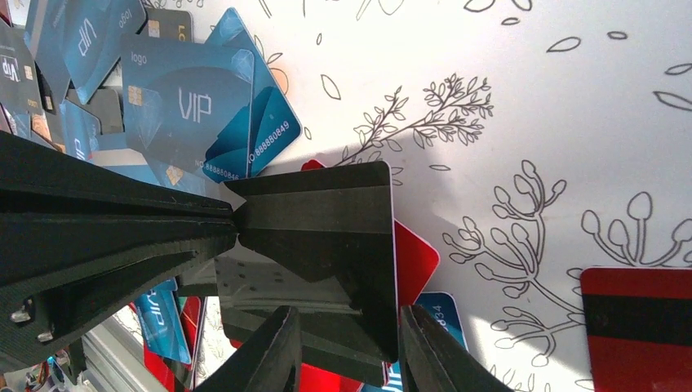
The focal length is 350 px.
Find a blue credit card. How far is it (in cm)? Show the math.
Location: (186, 79)
Endpoints: (181, 168), (188, 42)
Size in pixels = sqrt((188 - 181)^2 + (168 - 42)^2) = 126 px
Physical size ≈ 5.4 cm
Depth = focal length * physical size / size in pixels = 350 * 5.4 / 126 = 15.0 cm
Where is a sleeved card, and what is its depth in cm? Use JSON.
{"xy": [97, 20], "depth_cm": 17.3}
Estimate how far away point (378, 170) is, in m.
0.100
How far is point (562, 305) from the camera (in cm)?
8.7
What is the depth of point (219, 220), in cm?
13.4
